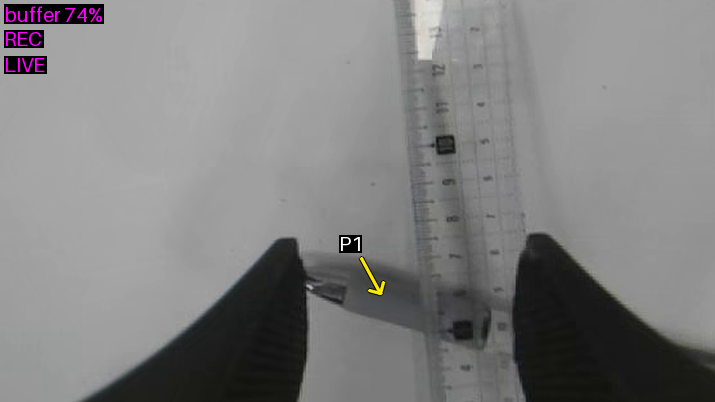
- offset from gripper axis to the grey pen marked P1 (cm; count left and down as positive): (+1, +4)
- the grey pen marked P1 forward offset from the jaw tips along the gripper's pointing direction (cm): 4
